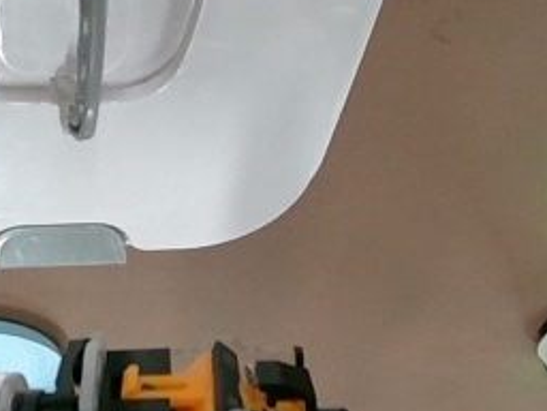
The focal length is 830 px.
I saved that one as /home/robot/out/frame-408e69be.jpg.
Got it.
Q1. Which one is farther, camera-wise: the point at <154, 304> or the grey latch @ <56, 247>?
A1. point at <154, 304>

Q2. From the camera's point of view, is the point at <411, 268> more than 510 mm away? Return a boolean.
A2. True

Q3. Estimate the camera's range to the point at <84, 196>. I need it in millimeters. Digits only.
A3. 356

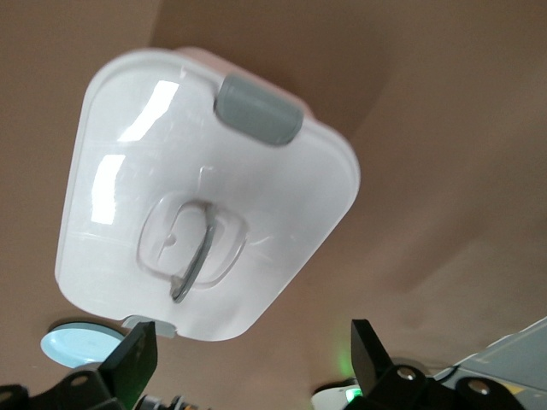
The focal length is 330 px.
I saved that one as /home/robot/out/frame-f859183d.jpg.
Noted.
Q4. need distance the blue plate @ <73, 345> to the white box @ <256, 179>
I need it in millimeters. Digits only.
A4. 675

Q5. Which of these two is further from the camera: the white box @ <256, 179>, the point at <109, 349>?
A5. point at <109, 349>

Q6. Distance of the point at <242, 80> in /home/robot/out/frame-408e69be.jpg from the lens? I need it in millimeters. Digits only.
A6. 325

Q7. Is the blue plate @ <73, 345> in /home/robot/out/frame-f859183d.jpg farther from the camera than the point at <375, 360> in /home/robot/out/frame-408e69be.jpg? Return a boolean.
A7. False

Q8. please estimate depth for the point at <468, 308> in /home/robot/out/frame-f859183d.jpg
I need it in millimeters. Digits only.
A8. 675

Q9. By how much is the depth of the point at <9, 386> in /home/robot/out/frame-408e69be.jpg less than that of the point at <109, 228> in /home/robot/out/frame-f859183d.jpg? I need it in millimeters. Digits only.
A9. 172

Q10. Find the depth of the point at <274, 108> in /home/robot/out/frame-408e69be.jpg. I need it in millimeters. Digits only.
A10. 342

